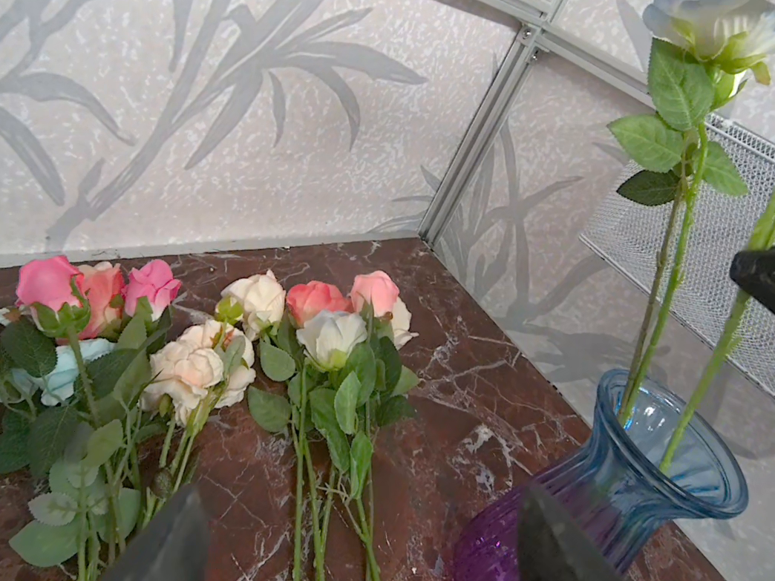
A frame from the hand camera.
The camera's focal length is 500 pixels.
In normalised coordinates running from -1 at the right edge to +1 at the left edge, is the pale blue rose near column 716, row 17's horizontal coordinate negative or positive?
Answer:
Negative.
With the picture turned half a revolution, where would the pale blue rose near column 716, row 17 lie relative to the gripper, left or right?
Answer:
Left.
